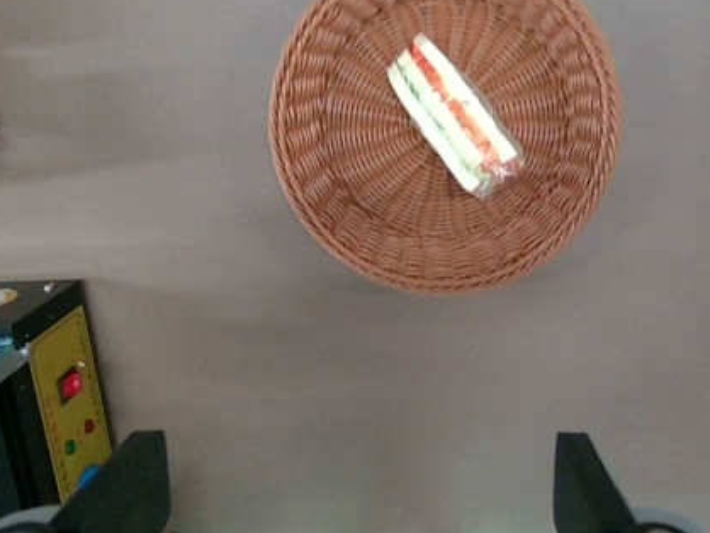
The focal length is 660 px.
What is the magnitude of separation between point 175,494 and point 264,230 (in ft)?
1.06

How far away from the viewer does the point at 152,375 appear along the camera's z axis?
27.92 inches

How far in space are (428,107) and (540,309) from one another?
0.24m

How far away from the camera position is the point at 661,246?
1.982 feet

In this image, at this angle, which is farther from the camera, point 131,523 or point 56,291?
point 56,291

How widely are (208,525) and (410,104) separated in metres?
0.52

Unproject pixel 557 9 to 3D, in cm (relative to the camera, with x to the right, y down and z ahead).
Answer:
(16.1, -20.5, 50.0)

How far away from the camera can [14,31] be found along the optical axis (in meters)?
0.61

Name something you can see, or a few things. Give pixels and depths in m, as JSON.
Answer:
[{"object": "sandwich", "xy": [454, 116], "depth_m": 0.500}]

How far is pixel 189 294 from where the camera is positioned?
67.6 cm

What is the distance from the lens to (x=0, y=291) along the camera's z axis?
0.66 metres

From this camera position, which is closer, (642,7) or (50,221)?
(642,7)

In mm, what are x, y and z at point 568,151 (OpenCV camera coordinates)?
(189, -101, 564)

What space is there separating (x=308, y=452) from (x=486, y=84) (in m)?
0.42

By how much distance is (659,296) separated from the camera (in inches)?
24.41

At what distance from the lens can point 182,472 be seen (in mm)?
744

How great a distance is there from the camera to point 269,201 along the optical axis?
2.083 feet
